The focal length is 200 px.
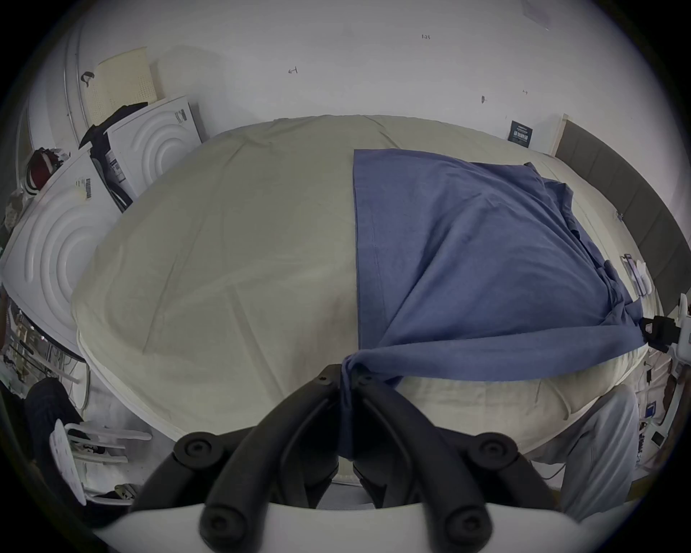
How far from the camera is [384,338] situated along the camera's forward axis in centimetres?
15.2

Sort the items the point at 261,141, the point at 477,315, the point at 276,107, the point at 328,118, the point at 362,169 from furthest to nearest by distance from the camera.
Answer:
1. the point at 276,107
2. the point at 328,118
3. the point at 261,141
4. the point at 362,169
5. the point at 477,315

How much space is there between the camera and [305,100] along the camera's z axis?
2.550 feet

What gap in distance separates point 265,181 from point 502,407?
0.47 m

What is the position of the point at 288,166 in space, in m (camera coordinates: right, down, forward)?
(-0.118, -0.227, 0.370)

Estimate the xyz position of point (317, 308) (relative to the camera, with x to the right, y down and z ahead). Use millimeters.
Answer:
(-26, 29, 188)

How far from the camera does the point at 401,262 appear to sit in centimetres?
20.1

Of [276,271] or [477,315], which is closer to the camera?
[477,315]

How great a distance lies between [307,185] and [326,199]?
5.9 cm

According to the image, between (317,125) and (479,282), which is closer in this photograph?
(479,282)

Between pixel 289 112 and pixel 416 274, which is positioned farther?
pixel 289 112

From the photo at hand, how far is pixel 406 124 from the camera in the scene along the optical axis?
0.60 meters

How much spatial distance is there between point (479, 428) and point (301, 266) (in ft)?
0.77

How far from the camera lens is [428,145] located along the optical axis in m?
0.44

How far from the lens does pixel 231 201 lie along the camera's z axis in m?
0.31

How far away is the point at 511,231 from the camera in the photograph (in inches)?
8.42

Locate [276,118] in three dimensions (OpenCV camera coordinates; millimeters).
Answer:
(-375, -864, 855)

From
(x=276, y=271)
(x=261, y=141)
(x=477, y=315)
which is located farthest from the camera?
(x=261, y=141)

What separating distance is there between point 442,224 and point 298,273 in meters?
0.18

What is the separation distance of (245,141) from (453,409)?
828mm

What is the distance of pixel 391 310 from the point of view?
6.74 inches

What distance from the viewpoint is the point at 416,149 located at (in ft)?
1.34

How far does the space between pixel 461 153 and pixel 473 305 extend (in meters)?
0.47
